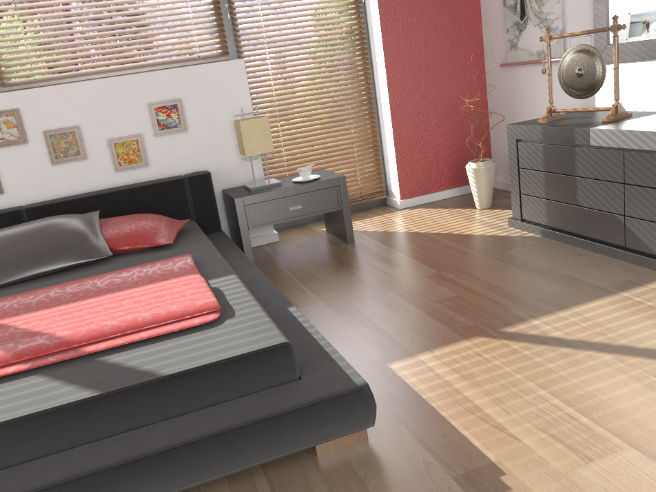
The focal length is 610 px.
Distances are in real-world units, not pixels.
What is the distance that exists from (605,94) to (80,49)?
313 centimetres

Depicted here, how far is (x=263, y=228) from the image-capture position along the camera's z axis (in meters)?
4.08

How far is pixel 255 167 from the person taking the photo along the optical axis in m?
3.98

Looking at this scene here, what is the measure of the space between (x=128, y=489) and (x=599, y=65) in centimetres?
286

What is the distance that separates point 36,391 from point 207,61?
2.79 meters

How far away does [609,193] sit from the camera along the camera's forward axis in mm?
2885

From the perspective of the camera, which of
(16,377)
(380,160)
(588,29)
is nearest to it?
(16,377)

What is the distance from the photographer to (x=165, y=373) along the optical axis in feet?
5.61

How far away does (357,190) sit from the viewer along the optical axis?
4.55 meters

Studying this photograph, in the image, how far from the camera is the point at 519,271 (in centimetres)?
294

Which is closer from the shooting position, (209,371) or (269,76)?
(209,371)

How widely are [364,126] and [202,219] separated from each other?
145 centimetres

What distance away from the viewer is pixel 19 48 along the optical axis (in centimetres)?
363

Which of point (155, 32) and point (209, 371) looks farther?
point (155, 32)

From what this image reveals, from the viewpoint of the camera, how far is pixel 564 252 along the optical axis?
122 inches

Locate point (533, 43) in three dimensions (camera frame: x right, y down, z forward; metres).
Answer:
(1.32, -1.30, 3.93)

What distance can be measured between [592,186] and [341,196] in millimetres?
1426

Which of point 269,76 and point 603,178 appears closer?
point 603,178

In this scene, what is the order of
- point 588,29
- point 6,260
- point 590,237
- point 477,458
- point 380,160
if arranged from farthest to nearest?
point 380,160 > point 588,29 > point 590,237 > point 6,260 > point 477,458

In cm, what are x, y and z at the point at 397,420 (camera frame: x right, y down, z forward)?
(21, 53, 187)

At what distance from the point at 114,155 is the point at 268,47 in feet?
4.19

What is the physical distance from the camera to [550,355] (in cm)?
213

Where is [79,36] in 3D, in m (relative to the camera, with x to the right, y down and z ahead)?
(-1.52, -1.28, 3.71)
